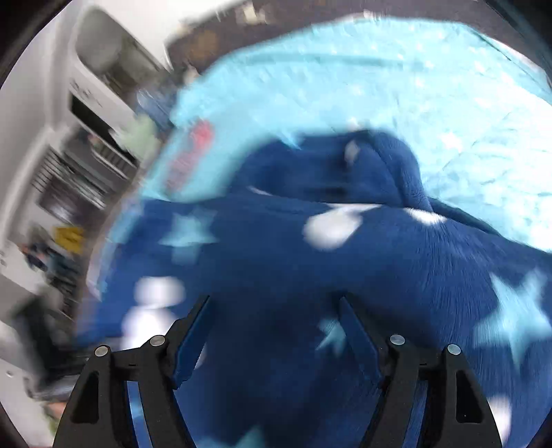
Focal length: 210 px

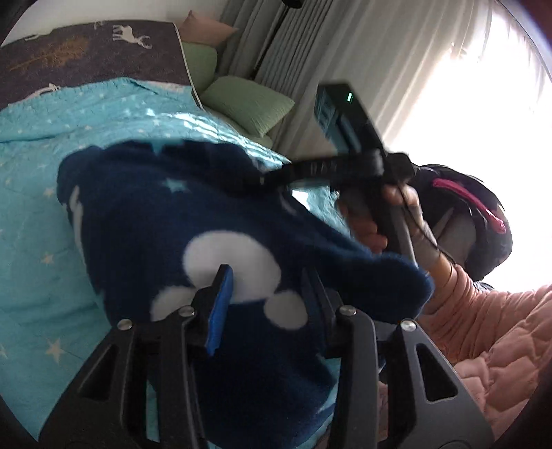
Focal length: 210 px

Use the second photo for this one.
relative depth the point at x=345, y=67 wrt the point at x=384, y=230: 0.697 metres.
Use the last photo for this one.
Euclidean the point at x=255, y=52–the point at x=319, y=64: 0.443 metres.
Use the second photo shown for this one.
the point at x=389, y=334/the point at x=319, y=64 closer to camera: The point at x=389, y=334.
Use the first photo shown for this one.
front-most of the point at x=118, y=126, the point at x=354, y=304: The point at x=354, y=304.
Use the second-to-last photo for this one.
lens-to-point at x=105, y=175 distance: 2.881 metres.
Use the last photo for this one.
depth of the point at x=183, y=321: 0.067 metres.
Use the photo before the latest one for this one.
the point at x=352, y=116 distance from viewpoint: 0.205 metres.
